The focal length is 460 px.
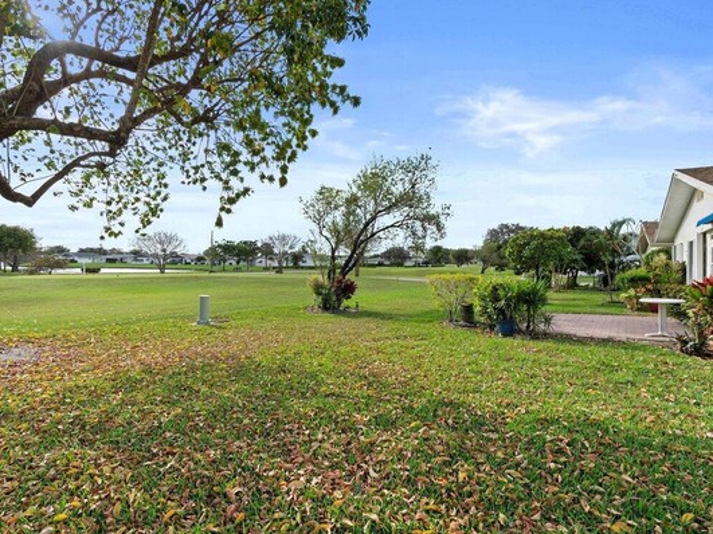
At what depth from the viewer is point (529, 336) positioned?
11126mm

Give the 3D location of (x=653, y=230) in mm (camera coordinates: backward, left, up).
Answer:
(-29196, -18663, 2339)

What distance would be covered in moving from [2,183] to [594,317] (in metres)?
16.8

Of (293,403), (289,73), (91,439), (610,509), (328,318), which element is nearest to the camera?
(610,509)

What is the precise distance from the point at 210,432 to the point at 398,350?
521cm

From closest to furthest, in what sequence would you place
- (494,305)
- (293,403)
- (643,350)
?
(293,403) → (643,350) → (494,305)

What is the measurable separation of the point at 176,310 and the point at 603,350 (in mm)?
15350

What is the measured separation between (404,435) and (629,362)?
5.67 meters

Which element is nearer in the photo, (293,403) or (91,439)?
(91,439)

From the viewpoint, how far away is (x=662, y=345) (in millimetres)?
10175

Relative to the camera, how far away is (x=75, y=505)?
10.8 ft

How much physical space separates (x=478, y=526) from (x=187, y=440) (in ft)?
9.24

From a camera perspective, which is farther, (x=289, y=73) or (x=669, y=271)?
(x=669, y=271)

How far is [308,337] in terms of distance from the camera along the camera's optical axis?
1115 centimetres

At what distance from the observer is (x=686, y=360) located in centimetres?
851

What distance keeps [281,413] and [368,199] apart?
657 inches

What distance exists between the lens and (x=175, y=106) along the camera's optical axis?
28.7 ft

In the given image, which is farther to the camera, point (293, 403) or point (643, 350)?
point (643, 350)

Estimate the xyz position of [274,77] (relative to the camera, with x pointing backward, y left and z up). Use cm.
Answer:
(-661, 121, 279)

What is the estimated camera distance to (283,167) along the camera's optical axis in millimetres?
7423

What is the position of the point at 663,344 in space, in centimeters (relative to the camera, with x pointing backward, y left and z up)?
(-1038, -685, -172)

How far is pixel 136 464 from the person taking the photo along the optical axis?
154 inches

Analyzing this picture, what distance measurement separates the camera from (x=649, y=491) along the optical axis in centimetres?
357
